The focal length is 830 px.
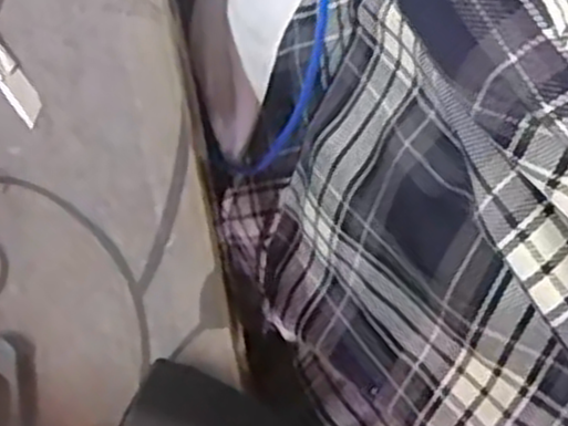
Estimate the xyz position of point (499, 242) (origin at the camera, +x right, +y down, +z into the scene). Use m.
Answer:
(0.055, 0.007, 0.218)

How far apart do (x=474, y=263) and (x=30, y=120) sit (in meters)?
0.153

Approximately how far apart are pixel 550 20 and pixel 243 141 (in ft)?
0.680

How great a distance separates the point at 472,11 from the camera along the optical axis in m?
0.151

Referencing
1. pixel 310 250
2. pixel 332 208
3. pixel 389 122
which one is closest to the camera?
pixel 389 122

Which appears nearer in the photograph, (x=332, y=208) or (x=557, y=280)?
(x=557, y=280)

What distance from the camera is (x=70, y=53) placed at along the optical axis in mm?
283

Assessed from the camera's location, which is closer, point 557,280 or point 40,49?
point 557,280

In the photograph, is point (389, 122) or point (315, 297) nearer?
point (389, 122)

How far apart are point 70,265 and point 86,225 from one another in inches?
0.56

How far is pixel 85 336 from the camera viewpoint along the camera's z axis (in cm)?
27.7

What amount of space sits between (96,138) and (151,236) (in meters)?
0.038

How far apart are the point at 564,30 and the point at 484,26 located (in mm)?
21

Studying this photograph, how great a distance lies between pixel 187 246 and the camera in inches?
10.83

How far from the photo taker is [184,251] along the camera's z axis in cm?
27.5

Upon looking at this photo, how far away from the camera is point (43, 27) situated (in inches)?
11.18

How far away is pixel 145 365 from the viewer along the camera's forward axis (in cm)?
27.3

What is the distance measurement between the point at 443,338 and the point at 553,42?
151mm

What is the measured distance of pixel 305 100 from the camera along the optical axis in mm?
291

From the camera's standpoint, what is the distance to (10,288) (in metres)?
0.279

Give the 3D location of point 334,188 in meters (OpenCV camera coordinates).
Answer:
(0.017, -0.009, 0.281)

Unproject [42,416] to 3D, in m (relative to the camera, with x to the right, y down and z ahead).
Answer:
(-0.079, 0.065, 0.279)

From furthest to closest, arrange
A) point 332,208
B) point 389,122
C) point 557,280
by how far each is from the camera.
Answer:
point 332,208 > point 389,122 > point 557,280
